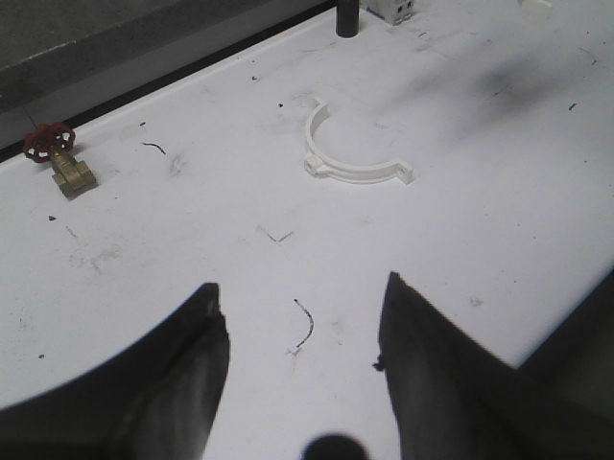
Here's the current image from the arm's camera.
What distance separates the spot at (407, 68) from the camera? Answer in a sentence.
It's roughly 59.1 cm from the lens.
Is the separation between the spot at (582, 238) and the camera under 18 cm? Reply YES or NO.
NO.
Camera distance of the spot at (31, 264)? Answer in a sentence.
It's about 42.7 cm away.
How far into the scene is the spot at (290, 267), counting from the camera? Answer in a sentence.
The spot at (290, 267) sits about 41.5 cm away.
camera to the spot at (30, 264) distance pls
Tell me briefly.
42.7 cm or so.
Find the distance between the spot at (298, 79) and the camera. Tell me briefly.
Around 58.6 cm.
